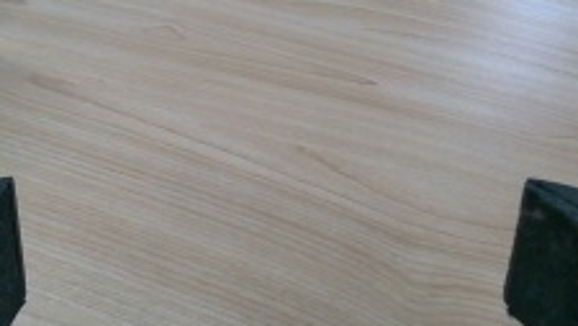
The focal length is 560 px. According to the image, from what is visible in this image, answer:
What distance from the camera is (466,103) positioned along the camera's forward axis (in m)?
0.26

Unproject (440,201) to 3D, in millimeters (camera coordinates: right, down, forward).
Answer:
(55, 14, 214)

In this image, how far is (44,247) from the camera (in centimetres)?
16.8

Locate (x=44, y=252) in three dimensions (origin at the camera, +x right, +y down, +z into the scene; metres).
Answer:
(-0.076, 0.028, 0.166)

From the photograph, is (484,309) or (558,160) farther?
(558,160)

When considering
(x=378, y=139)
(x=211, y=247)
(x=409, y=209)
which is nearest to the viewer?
(x=211, y=247)

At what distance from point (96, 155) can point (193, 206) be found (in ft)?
0.14

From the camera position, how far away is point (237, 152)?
213 millimetres

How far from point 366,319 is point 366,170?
0.06 metres

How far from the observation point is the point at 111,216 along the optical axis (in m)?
0.18

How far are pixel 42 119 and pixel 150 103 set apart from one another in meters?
0.04

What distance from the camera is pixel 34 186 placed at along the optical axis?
183mm

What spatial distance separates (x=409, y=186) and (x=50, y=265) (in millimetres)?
131

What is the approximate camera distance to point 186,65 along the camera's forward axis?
0.25 m

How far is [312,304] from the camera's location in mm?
172

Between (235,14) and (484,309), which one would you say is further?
(235,14)

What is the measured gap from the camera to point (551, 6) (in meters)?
0.35

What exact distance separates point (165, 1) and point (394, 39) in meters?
0.12

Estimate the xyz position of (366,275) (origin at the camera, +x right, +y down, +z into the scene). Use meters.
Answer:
(0.024, 0.036, 0.184)

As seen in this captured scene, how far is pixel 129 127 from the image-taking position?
21.3 cm

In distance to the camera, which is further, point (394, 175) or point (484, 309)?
point (394, 175)

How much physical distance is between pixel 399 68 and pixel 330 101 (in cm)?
4.8

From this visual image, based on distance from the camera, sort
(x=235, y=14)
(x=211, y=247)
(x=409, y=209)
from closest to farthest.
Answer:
(x=211, y=247)
(x=409, y=209)
(x=235, y=14)
